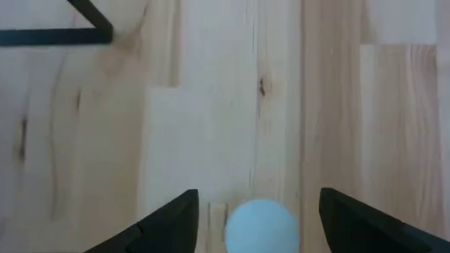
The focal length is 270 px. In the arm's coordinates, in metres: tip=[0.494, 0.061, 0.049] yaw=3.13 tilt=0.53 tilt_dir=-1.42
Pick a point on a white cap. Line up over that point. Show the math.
White cap: pixel (262, 235)
Going straight down, the gripper lands at: (259, 202)
Gap right in the picture ≈ 0.001 m
Gap up in the picture ≈ -0.012 m
Picture right, in the arm's axes = (cos(yaw), sin(yaw)) = (cos(3.13), sin(3.13)) = (-1.000, 0.012)
Picture up, in the arm's axes = (-sin(yaw), cos(yaw)) = (-0.012, -1.000)
Move = gap right × picture right + gap up × picture up = 0.001 × (-1.000, 0.012) + (-0.012) × (-0.012, -1.000) = (-0.001, 0.012) m
Goal = tip + move = (0.494, 0.061) + (-0.001, 0.012) = (0.493, 0.073) m
Distance to move = √((-0.001)² + 0.012²) = 0.012 m
Lined up before moving (within 0.02 m)? 0.012 < 0.02, so yes
